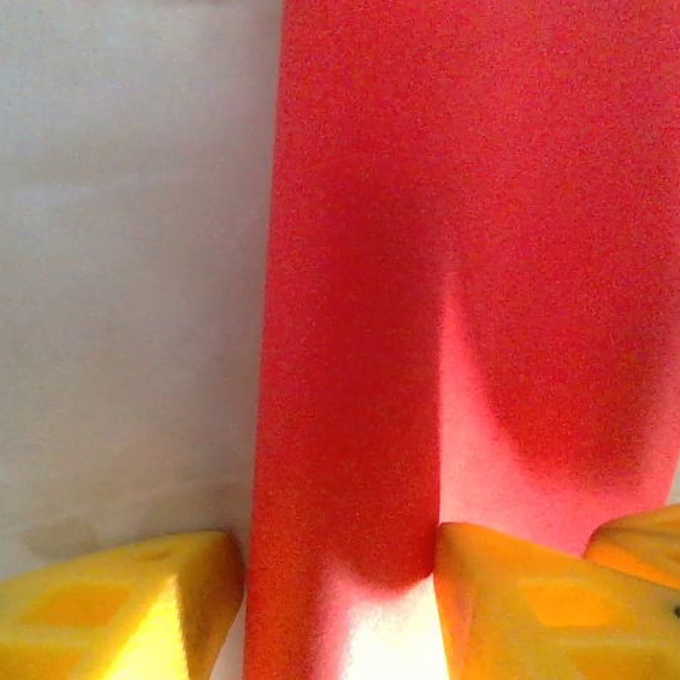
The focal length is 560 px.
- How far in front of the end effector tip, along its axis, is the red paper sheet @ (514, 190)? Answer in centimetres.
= 0.9
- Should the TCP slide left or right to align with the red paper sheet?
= right
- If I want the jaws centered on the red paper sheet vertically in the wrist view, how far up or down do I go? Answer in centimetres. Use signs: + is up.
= +5.7
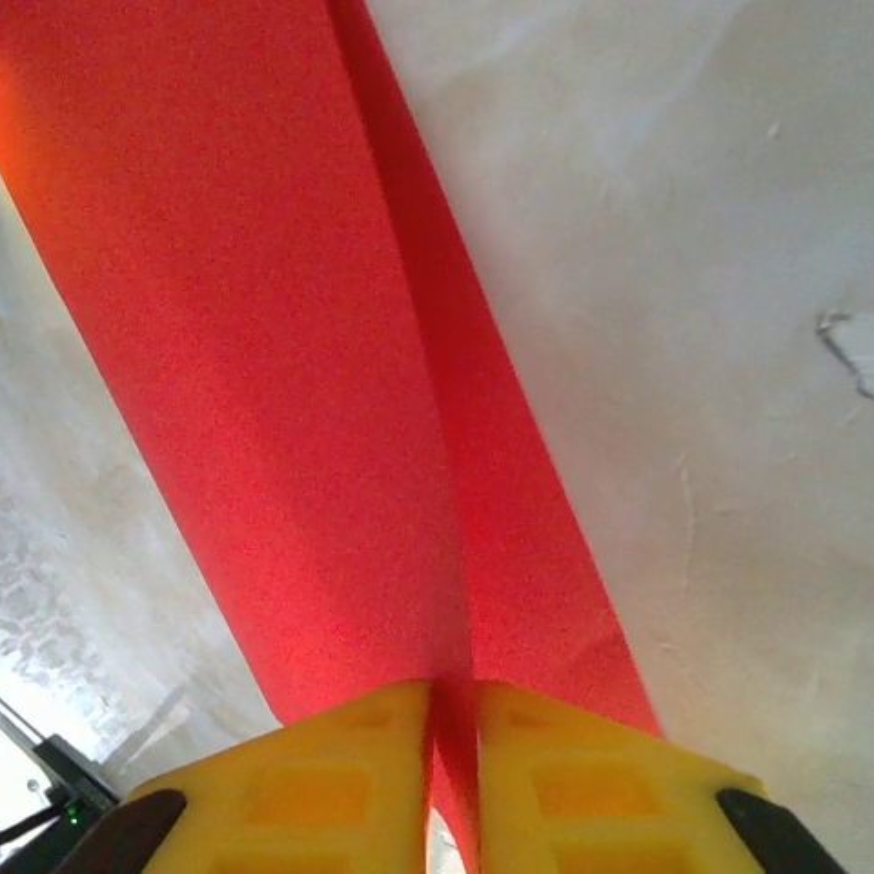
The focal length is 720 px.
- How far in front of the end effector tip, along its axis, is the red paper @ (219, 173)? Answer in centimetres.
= 3.0
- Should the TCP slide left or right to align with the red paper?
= left
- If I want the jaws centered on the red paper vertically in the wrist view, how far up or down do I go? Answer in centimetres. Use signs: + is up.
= +6.4
